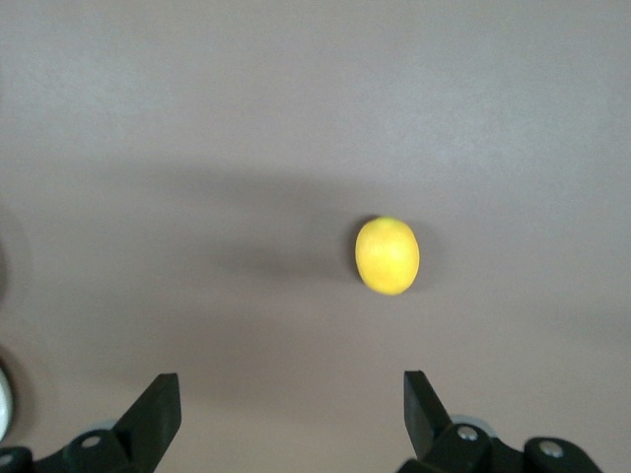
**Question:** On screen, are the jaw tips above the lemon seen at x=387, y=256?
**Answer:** No.

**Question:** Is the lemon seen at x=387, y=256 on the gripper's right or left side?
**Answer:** Right for the lemon seen at x=387, y=256.

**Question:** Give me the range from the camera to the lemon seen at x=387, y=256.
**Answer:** The lemon seen at x=387, y=256 sits about 36.5 cm away.

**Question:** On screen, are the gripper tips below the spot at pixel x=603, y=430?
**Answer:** No.

